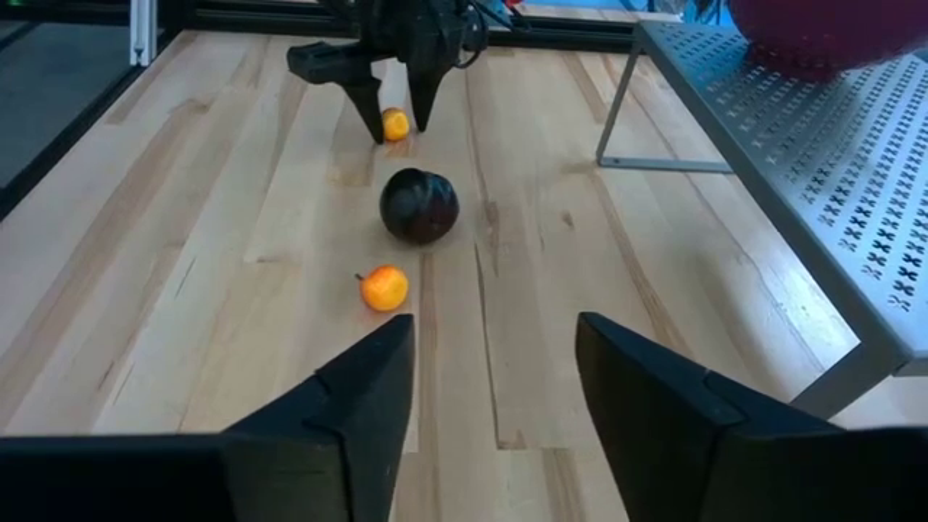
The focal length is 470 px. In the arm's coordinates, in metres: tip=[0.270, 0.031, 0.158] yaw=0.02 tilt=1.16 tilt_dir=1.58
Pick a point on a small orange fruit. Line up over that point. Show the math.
Small orange fruit: at (384, 284)
Where the gripper would land: below the picture
Offset right in the picture: about -0.058 m
Offset up in the picture: about 0.150 m
Picture right, in the arm's axes = (cos(yaw), sin(yaw)) = (cos(0.02), sin(0.02)) = (1.000, 0.020)
Picture up, in the arm's axes = (-sin(yaw), cos(yaw)) = (-0.020, 1.000)
Move = offset right * picture right + offset up * picture up = -0.058 * (1.000, 0.020) + 0.150 * (-0.020, 1.000) = (-0.061, 0.149) m
Goal = tip + move = (0.270, 0.031) + (-0.061, 0.149) = (0.209, 0.180) m
Length of the move = sqrt((-0.061)^2 + 0.149^2) = 0.161 m
Lined up to begin with (within 0.02 m)? 0.161 >= 0.02, so no
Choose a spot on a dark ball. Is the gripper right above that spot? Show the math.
Dark ball: at (421, 208)
Where the gripper would land: below the picture
Offset right in the picture: about -0.037 m
Offset up in the picture: about 0.207 m
Picture right, in the arm's axes = (cos(yaw), sin(yaw)) = (cos(0.02), sin(0.02)) = (1.000, 0.020)
Picture up, in the arm's axes = (-sin(yaw), cos(yaw)) = (-0.020, 1.000)
Move = offset right * picture right + offset up * picture up = -0.037 * (1.000, 0.020) + 0.207 * (-0.020, 1.000) = (-0.041, 0.206) m
Goal = tip + move = (0.270, 0.031) + (-0.041, 0.206) = (0.229, 0.237) m
Length of the move = sqrt((-0.041)^2 + 0.206^2) = 0.210 m
Lined up (within 0.02 m)? 0.210 >= 0.02, so no
